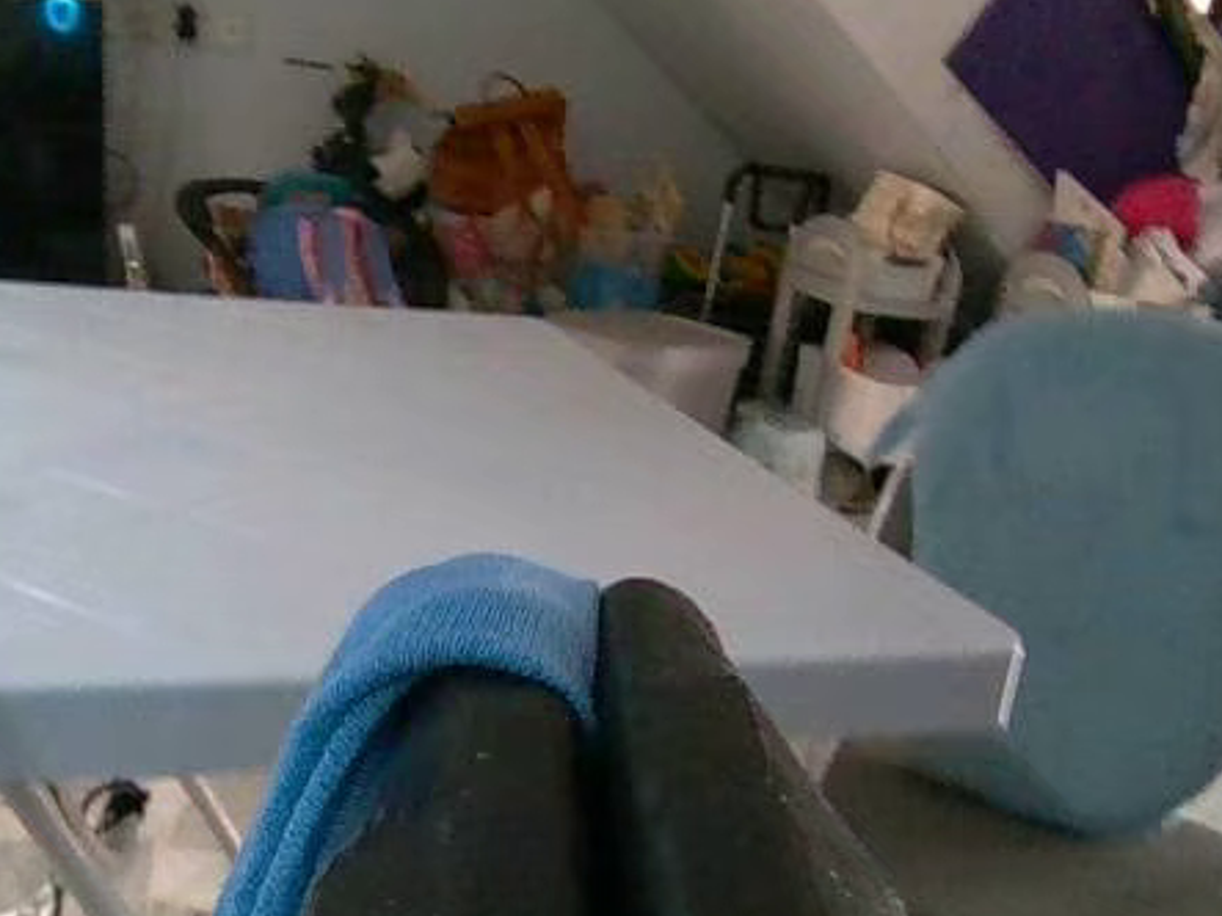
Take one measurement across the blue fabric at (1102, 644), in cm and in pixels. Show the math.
Real size ≈ 44.0 cm
Opposite edges: (1102, 313), (1102, 834)
Apparent size = 834 - 313 = 521 px
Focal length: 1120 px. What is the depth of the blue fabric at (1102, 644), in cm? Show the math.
Depth = focal length · real size / apparent size = 1120 · 44.0 / 521 = 94.6 cm
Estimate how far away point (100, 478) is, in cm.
55.7
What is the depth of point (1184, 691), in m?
0.882
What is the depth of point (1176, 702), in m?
0.884
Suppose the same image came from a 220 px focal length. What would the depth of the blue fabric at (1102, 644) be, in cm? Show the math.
Depth = focal length · real size / apparent size = 220 · 44.0 / 521 = 18.6 cm
